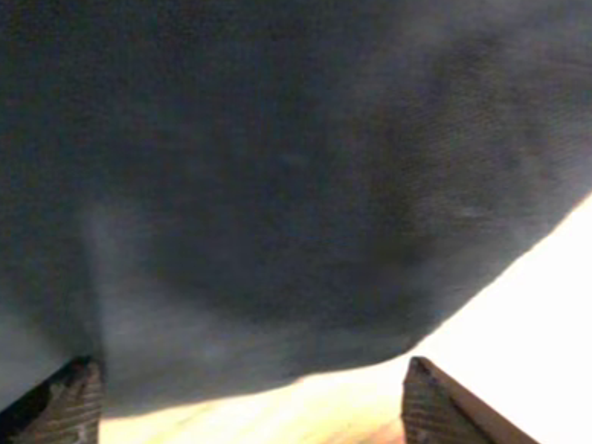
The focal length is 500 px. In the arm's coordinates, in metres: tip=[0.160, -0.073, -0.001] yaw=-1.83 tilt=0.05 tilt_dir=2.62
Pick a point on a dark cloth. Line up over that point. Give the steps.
Dark cloth: at (179, 159)
Spot straight below the gripper: (251, 340)
Offset right in the image: about -0.013 m
Offset up in the image: about 0.042 m
Image right, in the arm's axes = (cos(yaw), sin(yaw)) = (cos(-1.83), sin(-1.83)) = (-0.256, -0.967)
Image up, in the arm's axes = (-sin(yaw), cos(yaw)) = (0.967, -0.256)
Move = offset right * image right + offset up * image up = -0.013 * (-0.256, -0.967) + 0.042 * (0.967, -0.256) = (0.044, 0.002) m
Target = tip + move = (0.160, -0.073) + (0.044, 0.002) = (0.204, -0.071) m
Length of the move = sqrt(0.044^2 + 0.002^2) = 0.044 m
Lined up before moving (within 0.02 m)? 0.044 >= 0.02, so no
